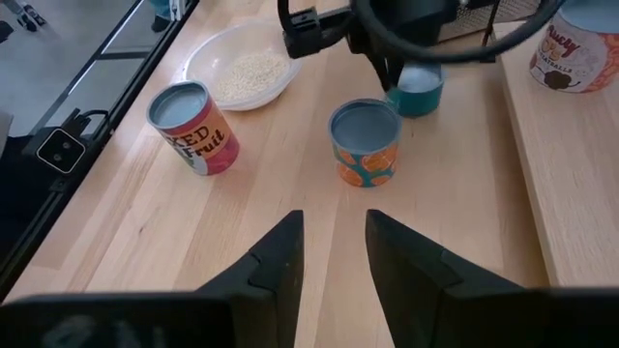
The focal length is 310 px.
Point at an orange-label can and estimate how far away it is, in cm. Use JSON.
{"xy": [365, 140], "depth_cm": 27.7}
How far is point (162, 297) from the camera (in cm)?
3.3
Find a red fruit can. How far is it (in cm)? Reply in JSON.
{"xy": [193, 126], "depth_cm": 29.6}
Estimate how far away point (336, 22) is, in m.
0.270
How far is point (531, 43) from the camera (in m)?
0.309
